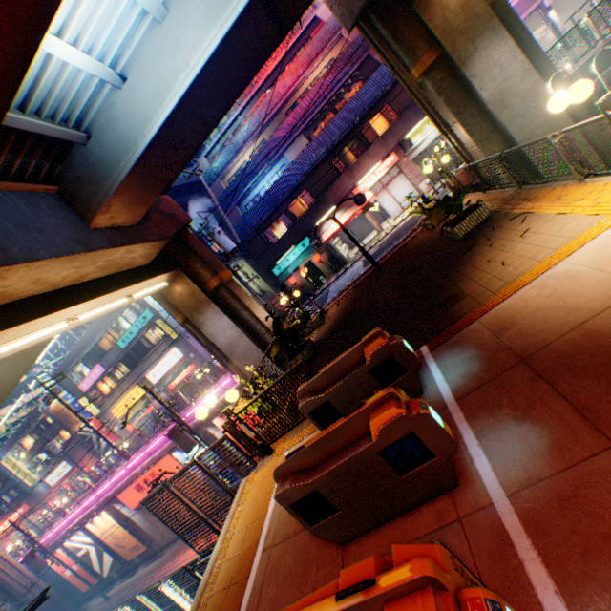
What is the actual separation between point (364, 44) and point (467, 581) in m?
29.4

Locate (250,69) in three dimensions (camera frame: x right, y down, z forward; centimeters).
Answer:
(-154, -663, 858)

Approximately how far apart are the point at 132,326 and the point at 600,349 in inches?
1361

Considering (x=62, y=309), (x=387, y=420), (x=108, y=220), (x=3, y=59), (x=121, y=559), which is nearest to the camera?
(x=387, y=420)

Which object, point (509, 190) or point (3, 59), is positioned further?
point (509, 190)

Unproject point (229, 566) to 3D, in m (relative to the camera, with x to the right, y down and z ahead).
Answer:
(-1.26, 4.34, 5.07)

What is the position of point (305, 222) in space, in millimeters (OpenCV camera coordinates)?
(38, -6585, 24359)

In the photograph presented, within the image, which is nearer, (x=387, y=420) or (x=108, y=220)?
(x=387, y=420)

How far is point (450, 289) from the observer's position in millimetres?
7043

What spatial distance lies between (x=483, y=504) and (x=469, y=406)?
1284 mm

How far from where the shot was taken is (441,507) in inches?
126

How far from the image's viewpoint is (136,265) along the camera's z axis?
11.2 meters

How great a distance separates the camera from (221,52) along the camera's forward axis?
7223 millimetres

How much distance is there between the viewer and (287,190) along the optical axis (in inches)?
944

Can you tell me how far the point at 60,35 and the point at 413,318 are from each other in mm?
9352

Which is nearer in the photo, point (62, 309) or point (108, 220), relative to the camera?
point (62, 309)

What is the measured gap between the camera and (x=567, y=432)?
9.38 feet

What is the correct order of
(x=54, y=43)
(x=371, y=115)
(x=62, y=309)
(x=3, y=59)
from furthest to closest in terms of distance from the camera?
1. (x=371, y=115)
2. (x=62, y=309)
3. (x=54, y=43)
4. (x=3, y=59)

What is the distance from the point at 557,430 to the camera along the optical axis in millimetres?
2947

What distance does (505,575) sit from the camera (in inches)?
94.3

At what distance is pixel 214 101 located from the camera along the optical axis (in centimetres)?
851

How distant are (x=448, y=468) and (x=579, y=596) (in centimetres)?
124

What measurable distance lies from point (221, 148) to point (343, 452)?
3330 cm
